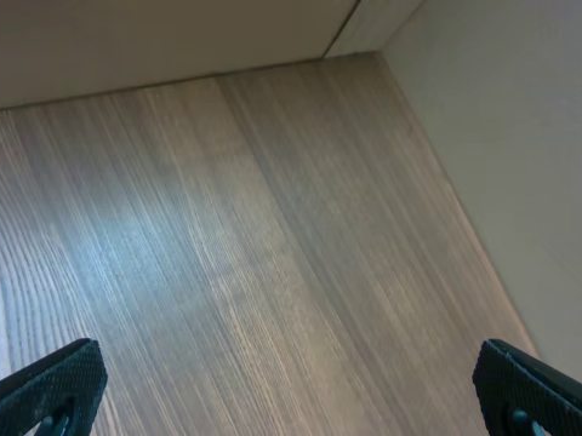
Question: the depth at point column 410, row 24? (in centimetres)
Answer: Roughly 56.9 cm

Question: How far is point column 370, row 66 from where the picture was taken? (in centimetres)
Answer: Roughly 60.5 cm

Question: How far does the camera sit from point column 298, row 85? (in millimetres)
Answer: Roughly 542 mm

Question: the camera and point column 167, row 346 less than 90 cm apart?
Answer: Yes

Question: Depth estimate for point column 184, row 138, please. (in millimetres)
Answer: Roughly 456 mm

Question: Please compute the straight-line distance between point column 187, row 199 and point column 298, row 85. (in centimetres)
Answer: Roughly 23.1 cm

